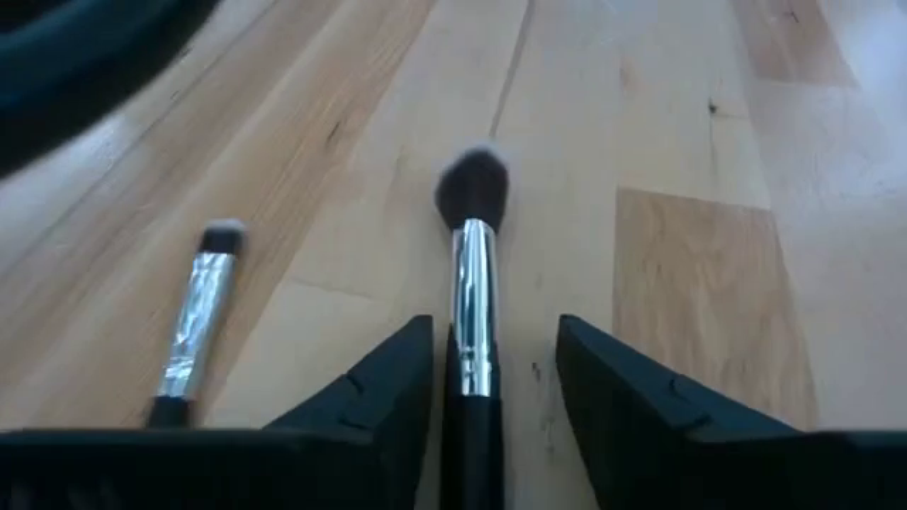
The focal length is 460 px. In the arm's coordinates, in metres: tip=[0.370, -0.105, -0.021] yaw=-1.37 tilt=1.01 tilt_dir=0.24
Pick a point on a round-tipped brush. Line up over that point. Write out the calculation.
Round-tipped brush: pixel (471, 303)
Going straight down, the gripper lands at: (498, 339)
Offset right in the picture ≈ -0.006 m
Offset up in the picture ≈ 0.001 m
Picture right, in the arm's axes = (cos(yaw), sin(yaw)) = (cos(-1.37), sin(-1.37)) = (0.199, -0.980)
Picture up, in the arm's axes = (-sin(yaw), cos(yaw)) = (0.980, 0.199)
Move = offset right × picture right + offset up × picture up = -0.006 × (0.199, -0.980) + 0.001 × (0.980, 0.199) = (0.000, 0.006) m
Goal = tip + move = (0.370, -0.105) + (0.000, 0.006) = (0.370, -0.099) m
Length of the move = √(0.000² + 0.006²) = 0.006 m
Lined up to begin with (within 0.02 m)? 0.006 < 0.02, so yes
